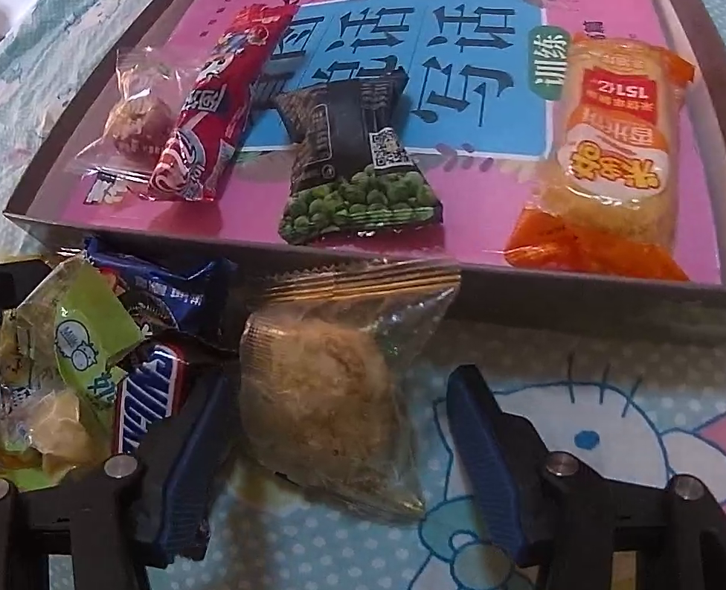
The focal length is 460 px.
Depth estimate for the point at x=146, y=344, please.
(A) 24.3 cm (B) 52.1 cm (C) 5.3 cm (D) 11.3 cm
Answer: D
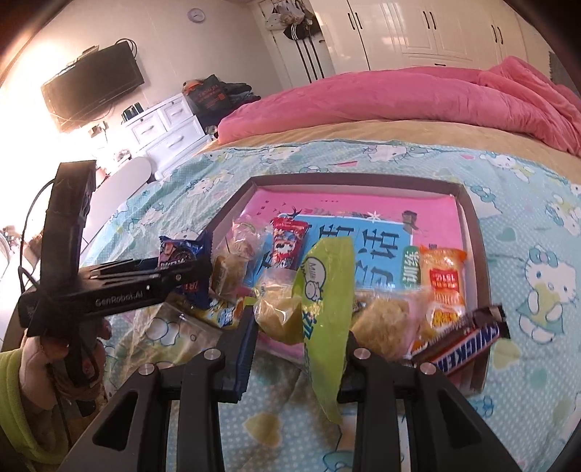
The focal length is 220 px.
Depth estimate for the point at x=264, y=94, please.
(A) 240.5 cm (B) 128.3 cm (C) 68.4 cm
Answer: A
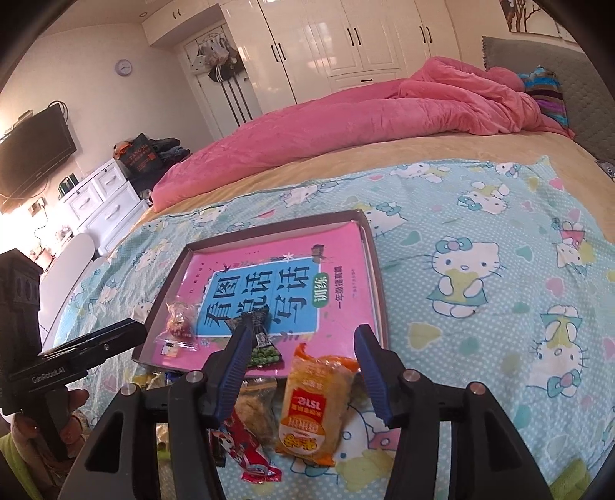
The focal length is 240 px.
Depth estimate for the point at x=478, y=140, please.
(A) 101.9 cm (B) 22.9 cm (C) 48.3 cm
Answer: C
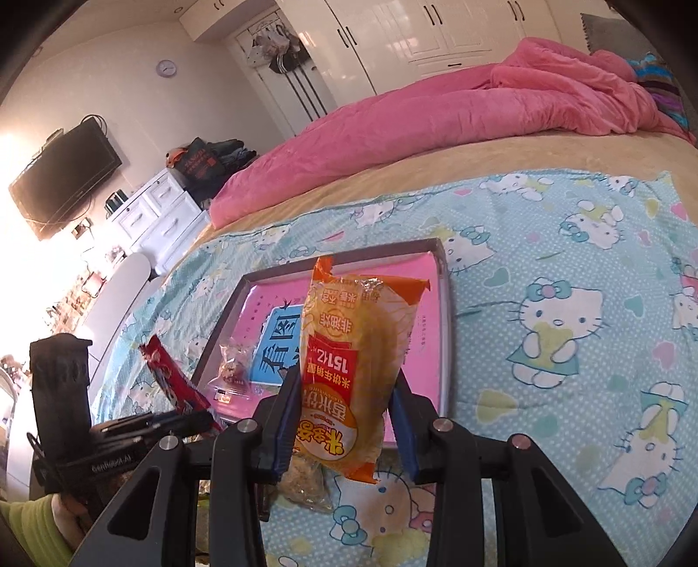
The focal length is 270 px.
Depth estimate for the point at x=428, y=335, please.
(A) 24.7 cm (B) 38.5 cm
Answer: A
